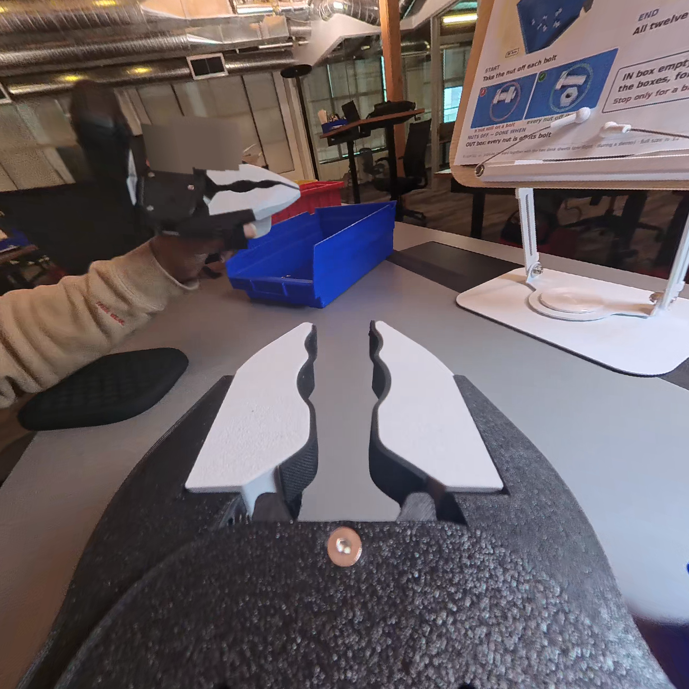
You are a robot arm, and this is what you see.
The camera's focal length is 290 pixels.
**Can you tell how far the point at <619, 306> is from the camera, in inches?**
12.6in

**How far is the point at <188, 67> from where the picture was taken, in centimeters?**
499.4cm

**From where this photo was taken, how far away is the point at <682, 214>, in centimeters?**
130.2cm

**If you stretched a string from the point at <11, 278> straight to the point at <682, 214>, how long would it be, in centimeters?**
548.9cm

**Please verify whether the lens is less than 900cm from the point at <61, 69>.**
yep

